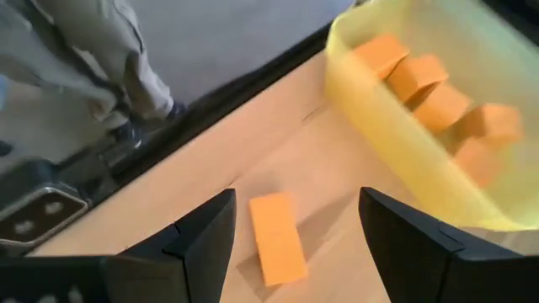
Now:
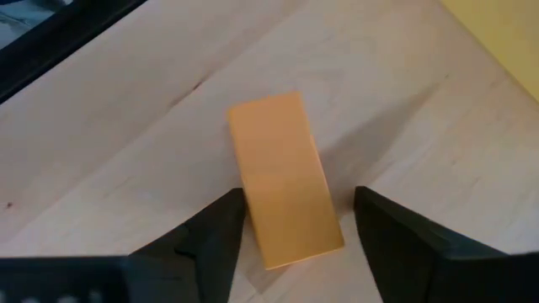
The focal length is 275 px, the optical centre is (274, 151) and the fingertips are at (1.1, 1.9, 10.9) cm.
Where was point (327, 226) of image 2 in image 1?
[299, 265]
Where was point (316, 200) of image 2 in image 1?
[294, 250]
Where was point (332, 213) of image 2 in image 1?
[302, 259]
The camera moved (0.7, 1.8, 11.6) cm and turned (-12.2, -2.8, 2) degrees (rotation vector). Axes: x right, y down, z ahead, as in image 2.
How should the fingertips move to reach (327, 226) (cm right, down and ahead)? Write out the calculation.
In image 1: (299, 265)
Lens distortion: small, but the shift is too small to rely on once the turn is undone
Depth ≈ 9.3 cm
Right of the camera = (x - centre x) · depth / focal length = (327 - 274) · 9.3 / 275 = 1.8 cm
Down from the camera = (y - centre y) · depth / focal length = (226 - 151) · 9.3 / 275 = 2.5 cm
From the fingertips = (right, down, depth) - fingertips = (1.8, 2.5, 9.3) - (1.1, 1.9, 10.9) = (0.7, 0.6, -1.6) cm
Would the fingertips close on that exact spot? yes
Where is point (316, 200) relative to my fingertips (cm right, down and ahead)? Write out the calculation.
In image 1: (294, 250)
Lens distortion: too large to triangulate
Depth ≈ 9.3 cm
Right of the camera = (x - centre x) · depth / focal length = (316 - 274) · 9.3 / 275 = 1.4 cm
Down from the camera = (y - centre y) · depth / focal length = (200 - 151) · 9.3 / 275 = 1.7 cm
From the fingertips = (right, down, depth) - fingertips = (1.4, 1.7, 9.3) - (1.1, 1.9, 10.9) = (0.3, -0.2, -1.6) cm
Would the fingertips close on that exact spot? yes
